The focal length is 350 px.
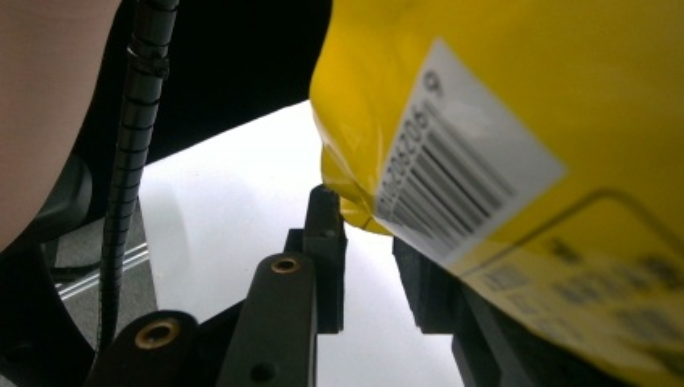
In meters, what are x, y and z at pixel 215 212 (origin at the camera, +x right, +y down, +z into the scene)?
(-0.115, 0.016, 0.322)

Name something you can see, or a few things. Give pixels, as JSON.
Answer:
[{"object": "barcode label", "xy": [460, 186]}]

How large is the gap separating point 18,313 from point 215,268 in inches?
6.15

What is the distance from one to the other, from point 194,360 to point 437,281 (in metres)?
0.055

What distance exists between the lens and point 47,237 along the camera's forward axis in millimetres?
226

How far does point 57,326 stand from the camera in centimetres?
29.5

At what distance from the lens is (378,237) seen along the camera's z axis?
10.73 inches

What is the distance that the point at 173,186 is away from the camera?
357 mm

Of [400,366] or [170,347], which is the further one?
[400,366]

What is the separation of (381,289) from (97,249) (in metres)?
1.369

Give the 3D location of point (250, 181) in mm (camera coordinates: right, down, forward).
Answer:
(-87, -13, 341)

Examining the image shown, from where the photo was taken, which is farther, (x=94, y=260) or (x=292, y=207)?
(x=94, y=260)

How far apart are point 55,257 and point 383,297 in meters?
1.496

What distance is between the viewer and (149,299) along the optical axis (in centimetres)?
111.4

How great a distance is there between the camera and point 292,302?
65 millimetres

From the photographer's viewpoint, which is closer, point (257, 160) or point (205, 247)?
point (205, 247)

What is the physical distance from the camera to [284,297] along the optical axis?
0.218ft

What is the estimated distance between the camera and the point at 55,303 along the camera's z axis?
0.958ft
